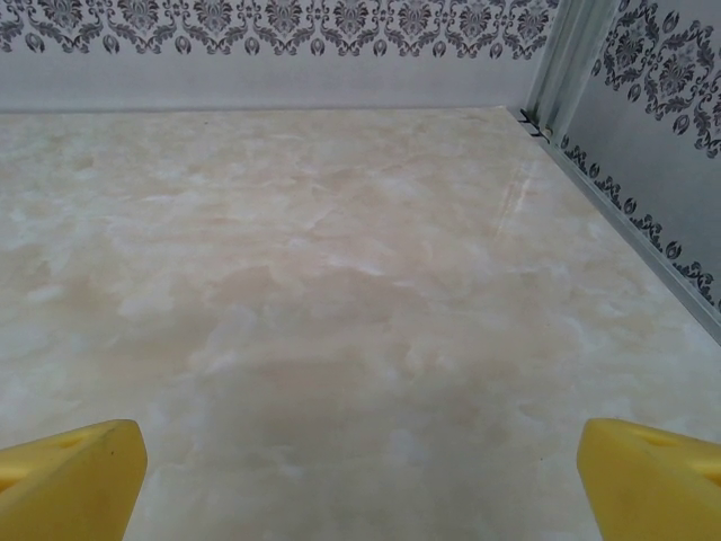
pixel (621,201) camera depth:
0.407 m
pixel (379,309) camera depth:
0.241 m
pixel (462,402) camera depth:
0.204 m
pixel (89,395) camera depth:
0.194 m
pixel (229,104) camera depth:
0.419 m
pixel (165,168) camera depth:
0.323 m
